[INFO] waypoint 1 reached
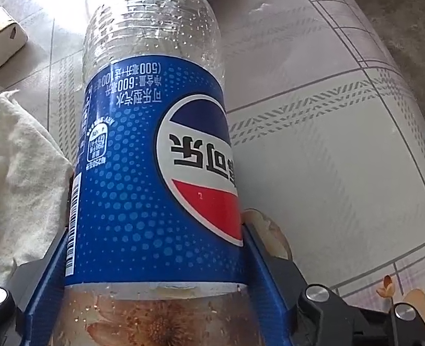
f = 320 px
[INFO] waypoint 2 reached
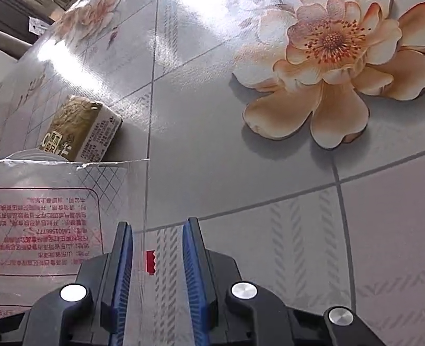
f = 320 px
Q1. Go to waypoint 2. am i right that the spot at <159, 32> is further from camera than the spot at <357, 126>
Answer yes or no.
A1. Yes.

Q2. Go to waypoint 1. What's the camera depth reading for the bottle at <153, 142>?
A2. Roughly 9.4 cm.

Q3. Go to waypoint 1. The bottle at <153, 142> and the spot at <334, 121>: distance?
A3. Roughly 10.5 cm.

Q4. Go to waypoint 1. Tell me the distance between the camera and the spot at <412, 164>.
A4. Roughly 14.2 cm.

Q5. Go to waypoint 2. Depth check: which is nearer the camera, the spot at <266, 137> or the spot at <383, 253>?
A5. The spot at <383, 253>.

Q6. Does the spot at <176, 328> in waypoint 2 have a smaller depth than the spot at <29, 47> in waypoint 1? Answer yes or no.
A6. Yes.

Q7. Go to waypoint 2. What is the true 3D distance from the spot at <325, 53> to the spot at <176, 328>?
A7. Roughly 14.8 cm.

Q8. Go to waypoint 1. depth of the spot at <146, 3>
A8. Roughly 12.6 cm.

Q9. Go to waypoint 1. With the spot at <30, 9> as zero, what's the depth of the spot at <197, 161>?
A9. Roughly -17.2 cm.

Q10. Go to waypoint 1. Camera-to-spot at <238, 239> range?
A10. Roughly 9.9 cm.

